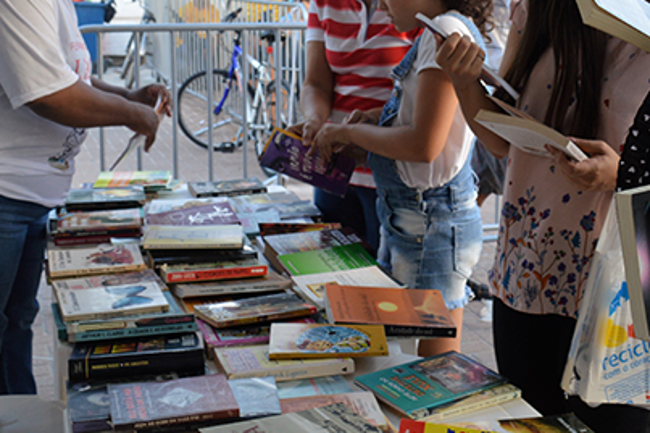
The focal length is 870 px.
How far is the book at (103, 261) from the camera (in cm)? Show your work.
Endpoints: (47, 265), (142, 255)
Physical span ≈ 23.1 cm
Span in the image = √((142 - 47)² + (265 - 255)²) = 96 px
Depth = focal length × physical span / span in the image = 870 × 23.1 / 96 = 209.3 cm
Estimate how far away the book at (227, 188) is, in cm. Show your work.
Endpoints: (189, 190), (265, 184)
Physical span ≈ 26.2 cm
Span in the image = √((265 - 189)² + (190 - 184)²) = 76 px
Depth = focal length × physical span / span in the image = 870 × 26.2 / 76 = 299.9 cm
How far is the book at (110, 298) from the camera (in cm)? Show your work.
Endpoints: (57, 300), (166, 287)
Physical span ≈ 23.8 cm
Span in the image = √((166 - 57)² + (300 - 287)²) = 110 px
Depth = focal length × physical span / span in the image = 870 × 23.8 / 110 = 188.2 cm
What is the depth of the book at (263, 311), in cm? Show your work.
Endpoints: (197, 318), (309, 302)
Physical span ≈ 24.0 cm
Span in the image = √((309 - 197)² + (318 - 302)²) = 113 px
Depth = focal length × physical span / span in the image = 870 × 24.0 / 113 = 184.8 cm
